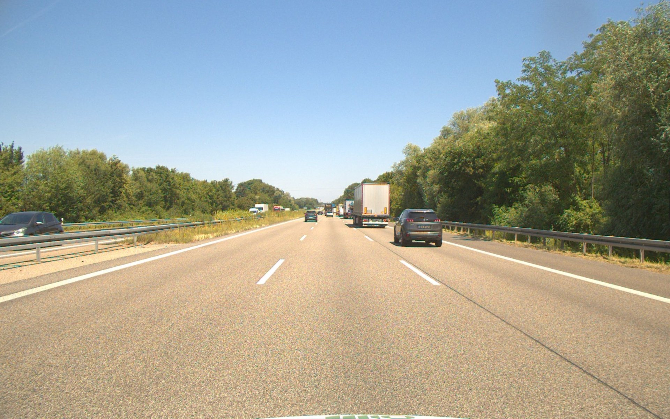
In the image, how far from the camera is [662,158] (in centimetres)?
2115

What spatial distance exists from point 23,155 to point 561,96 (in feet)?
184

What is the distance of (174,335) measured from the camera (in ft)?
22.5

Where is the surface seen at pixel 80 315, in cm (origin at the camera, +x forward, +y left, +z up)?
(814, 375, -150)

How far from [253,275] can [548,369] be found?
8879 mm

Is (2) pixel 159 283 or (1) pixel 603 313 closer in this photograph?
(1) pixel 603 313

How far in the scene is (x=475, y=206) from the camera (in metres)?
50.1

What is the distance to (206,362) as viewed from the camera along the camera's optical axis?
225 inches

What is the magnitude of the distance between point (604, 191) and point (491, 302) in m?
18.7

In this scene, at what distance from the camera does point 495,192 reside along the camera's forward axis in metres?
43.2

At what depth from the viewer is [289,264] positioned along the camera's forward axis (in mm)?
16106

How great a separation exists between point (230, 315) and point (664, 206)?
20205mm

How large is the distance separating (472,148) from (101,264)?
3900 centimetres

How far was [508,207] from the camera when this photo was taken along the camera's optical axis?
4255 centimetres

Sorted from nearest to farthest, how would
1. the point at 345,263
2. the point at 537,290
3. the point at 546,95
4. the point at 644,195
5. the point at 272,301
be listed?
the point at 272,301
the point at 537,290
the point at 345,263
the point at 644,195
the point at 546,95

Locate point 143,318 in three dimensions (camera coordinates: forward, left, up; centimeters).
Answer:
(791, 277, -150)

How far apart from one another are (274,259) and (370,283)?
19.7ft

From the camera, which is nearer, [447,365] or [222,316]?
[447,365]

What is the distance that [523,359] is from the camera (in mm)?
5829

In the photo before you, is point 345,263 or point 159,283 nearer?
point 159,283

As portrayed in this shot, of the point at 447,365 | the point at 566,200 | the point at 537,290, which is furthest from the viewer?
the point at 566,200

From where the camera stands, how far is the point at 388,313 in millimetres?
8411

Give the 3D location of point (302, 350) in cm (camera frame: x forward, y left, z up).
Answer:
(626, 43, -153)
